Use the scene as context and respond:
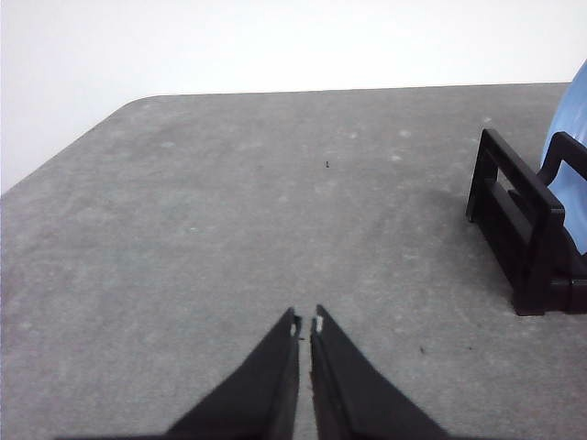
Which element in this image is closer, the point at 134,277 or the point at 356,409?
the point at 356,409

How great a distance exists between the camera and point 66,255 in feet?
1.163

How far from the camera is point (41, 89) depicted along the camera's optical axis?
74.0cm

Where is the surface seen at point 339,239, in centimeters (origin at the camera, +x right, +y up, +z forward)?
(2.9, -1.7, 34.8)

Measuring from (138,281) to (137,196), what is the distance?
14.3 centimetres

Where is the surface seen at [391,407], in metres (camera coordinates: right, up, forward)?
(0.015, -0.034, 0.075)

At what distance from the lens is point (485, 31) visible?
2.091 feet

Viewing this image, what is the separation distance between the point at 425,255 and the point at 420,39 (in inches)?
17.98

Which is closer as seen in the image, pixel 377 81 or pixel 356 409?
pixel 356 409

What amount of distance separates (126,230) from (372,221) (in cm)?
22.3

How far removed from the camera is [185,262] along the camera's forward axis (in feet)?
1.099

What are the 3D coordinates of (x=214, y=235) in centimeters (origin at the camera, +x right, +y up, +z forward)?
(-8.0, -1.4, 36.6)

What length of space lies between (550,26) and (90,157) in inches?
26.79

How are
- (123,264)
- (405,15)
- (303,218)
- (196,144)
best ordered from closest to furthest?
1. (123,264)
2. (303,218)
3. (196,144)
4. (405,15)

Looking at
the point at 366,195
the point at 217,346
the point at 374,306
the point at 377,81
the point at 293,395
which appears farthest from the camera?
the point at 377,81

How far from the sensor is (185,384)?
24.1 centimetres

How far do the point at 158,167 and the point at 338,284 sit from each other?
11.58 inches

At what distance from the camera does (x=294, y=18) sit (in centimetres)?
65.2

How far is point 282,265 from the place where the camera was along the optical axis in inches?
12.79

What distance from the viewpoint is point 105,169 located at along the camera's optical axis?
0.496 metres

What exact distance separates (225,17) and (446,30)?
0.344 m

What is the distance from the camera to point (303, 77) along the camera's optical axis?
0.697m
